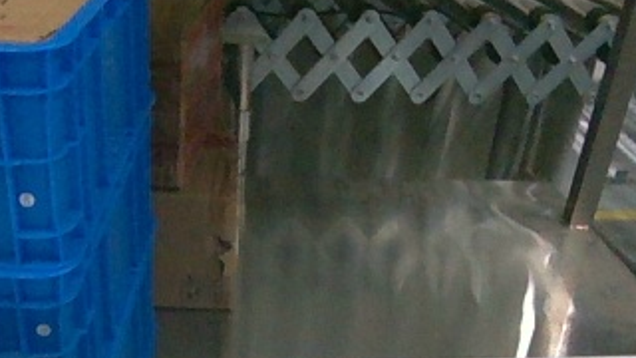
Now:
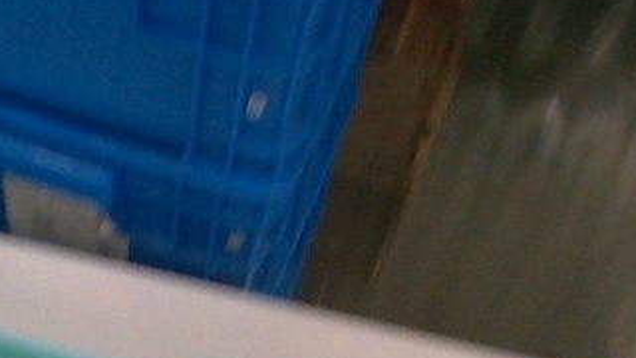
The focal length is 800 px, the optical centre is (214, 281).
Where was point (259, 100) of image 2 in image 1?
[28, 197]
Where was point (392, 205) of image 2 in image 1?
[218, 319]
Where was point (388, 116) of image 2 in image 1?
[191, 240]
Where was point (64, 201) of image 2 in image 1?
out of view
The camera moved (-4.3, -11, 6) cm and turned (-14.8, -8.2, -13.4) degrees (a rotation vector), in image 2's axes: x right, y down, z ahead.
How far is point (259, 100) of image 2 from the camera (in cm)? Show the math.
Match in image 1: (28, 197)
Lens distortion: small
Without the rotation = (28, 197) rotated by (14.8, 8.2, 13.4) degrees = (187, -47)
Shift in y = -47 − 100 = -147 px
Pixels from centre = -47 − 281 = -328 px
Depth = (focal length × move down − pixels from centre × move ahead) ÷ shift = (800 × (-11) − (-328) × 6) ÷ (-147) = (-8800 − (-1968)) ÷ (-147) = -6832 ÷ (-147) = 46.5 cm
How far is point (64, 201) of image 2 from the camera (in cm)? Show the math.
Match in image 1: out of view, so can't triangulate
Depth by eye ≈ 56.1 cm
